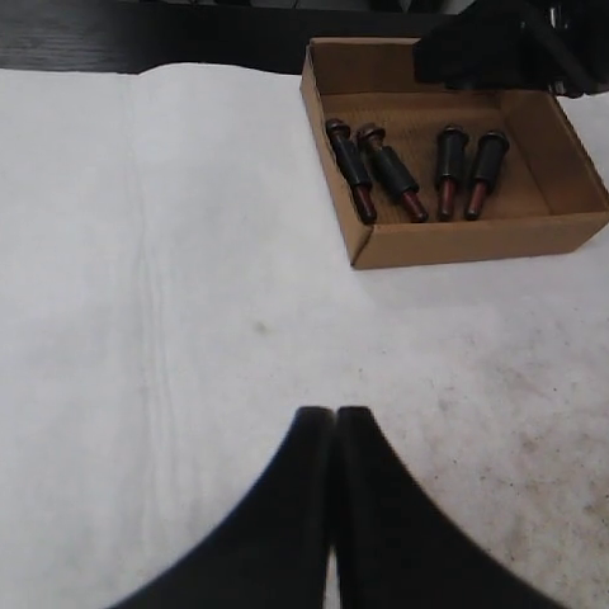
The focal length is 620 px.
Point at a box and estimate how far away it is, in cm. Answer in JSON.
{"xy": [472, 242], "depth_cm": 35.7}
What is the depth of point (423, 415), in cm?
31.7
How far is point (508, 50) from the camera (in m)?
0.300
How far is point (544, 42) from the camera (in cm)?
28.5
